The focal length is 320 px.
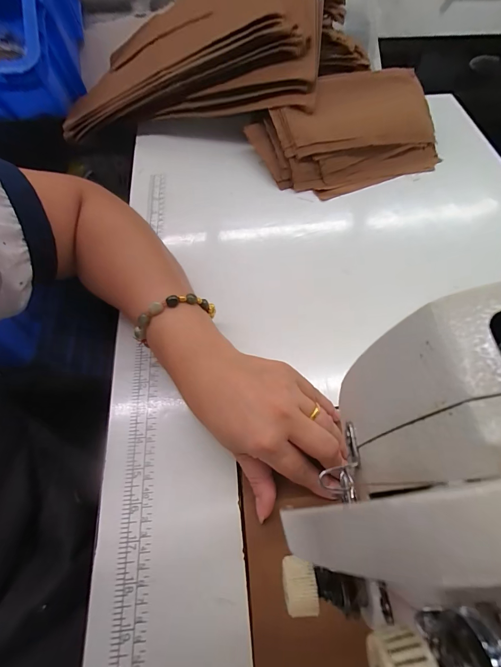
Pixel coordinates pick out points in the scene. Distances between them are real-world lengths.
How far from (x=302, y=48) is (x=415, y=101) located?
0.172 meters

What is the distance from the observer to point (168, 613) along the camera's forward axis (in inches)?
8.81

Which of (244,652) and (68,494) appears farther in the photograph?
(68,494)

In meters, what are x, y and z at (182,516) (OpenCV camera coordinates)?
(-0.054, 0.144, 0.252)

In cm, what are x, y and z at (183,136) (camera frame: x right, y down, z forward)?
(-10.0, -29.5, 48.0)

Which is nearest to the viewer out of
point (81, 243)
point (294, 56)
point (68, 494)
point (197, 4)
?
point (81, 243)

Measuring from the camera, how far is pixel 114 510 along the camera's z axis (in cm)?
25.3

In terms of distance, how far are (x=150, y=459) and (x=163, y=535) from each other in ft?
0.188

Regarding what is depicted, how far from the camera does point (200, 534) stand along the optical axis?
9.71 inches

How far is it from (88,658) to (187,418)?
166mm

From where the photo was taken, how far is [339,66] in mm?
471

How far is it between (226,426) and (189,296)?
0.393 feet

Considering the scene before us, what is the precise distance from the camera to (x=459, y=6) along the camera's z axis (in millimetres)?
733

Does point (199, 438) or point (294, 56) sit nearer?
point (199, 438)

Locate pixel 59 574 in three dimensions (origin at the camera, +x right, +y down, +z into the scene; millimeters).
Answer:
(-191, 242, 321)

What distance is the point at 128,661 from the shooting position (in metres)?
0.211

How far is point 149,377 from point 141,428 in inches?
1.88

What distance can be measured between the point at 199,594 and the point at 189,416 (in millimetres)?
128

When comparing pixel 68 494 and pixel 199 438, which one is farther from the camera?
pixel 68 494

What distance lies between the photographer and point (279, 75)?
1.372ft

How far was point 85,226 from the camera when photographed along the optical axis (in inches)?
11.58

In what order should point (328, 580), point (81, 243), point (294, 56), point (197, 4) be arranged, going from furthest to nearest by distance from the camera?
point (197, 4) > point (294, 56) > point (81, 243) > point (328, 580)

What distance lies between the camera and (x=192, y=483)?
264 millimetres
